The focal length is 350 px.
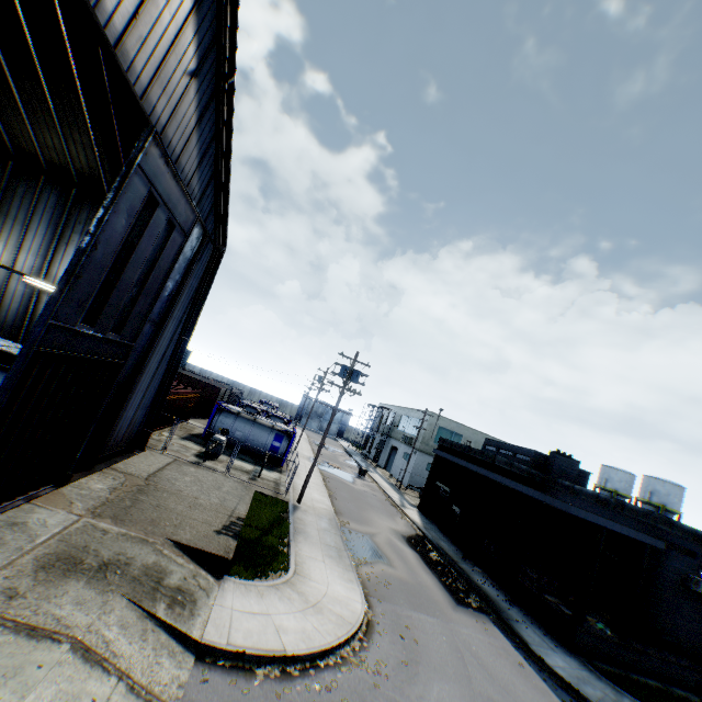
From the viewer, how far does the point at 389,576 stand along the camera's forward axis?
16406 mm

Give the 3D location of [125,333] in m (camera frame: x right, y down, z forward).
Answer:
(-7.56, -0.57, 11.77)

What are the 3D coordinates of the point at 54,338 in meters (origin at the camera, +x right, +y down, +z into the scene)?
(-7.24, -0.31, 8.57)

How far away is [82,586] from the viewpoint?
774 cm

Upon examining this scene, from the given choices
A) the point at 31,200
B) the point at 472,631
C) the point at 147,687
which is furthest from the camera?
the point at 31,200

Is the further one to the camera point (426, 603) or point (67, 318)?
point (426, 603)

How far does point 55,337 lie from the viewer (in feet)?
28.2

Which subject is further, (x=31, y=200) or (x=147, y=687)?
(x=31, y=200)

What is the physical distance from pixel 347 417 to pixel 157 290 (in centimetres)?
6757

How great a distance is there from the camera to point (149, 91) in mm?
8570

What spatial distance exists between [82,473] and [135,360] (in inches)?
175

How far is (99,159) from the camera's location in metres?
15.2

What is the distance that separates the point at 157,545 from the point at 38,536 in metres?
2.84

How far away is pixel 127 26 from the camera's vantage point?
723 cm

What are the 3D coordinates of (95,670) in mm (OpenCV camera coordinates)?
(-4527, 5676, 6230)

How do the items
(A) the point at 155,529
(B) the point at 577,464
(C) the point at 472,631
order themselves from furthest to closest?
(B) the point at 577,464 > (C) the point at 472,631 > (A) the point at 155,529

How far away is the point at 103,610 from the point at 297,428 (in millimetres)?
59694

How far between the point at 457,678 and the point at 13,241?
25175mm

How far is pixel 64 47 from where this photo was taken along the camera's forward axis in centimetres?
1204

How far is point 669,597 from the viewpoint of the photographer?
17781 millimetres

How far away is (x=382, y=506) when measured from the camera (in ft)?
98.3

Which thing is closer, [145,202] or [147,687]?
[147,687]

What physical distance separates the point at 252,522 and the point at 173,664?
28.4 feet
